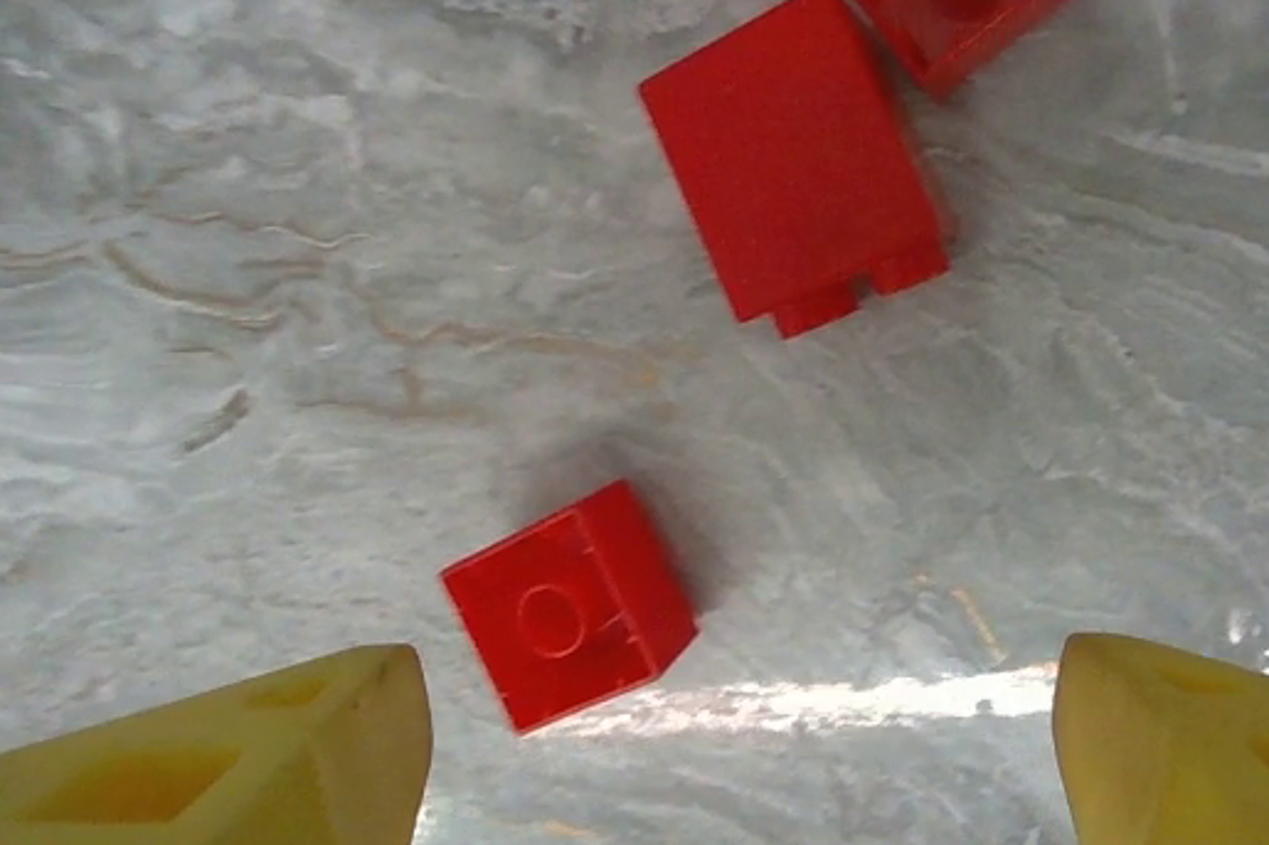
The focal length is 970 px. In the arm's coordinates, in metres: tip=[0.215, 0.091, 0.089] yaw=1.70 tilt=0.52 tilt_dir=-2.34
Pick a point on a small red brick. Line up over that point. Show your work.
Small red brick: pixel (570, 607)
Going straight down, the gripper lands at: (889, 508)
Gap right in the image ≈ -0.051 m
Gap up in the image ≈ -0.015 m
Image right, in the arm's axes = (cos(yaw), sin(yaw)) = (cos(1.70), sin(1.70)) = (-0.129, 0.992)
Image up, in the arm's axes = (-sin(yaw), cos(yaw)) = (-0.992, -0.129)
Move = gap right * image right + gap up * image up = -0.051 * (-0.129, 0.992) + (-0.015) * (-0.992, -0.129) = (0.021, -0.049) m
New position = tip + move = (0.215, 0.091) + (0.021, -0.049) = (0.236, 0.042) m
Length of the move = sqrt(0.021^2 + (-0.049)^2) = 0.053 m
Lined up already (within 0.02 m)? 0.053 >= 0.02, so no
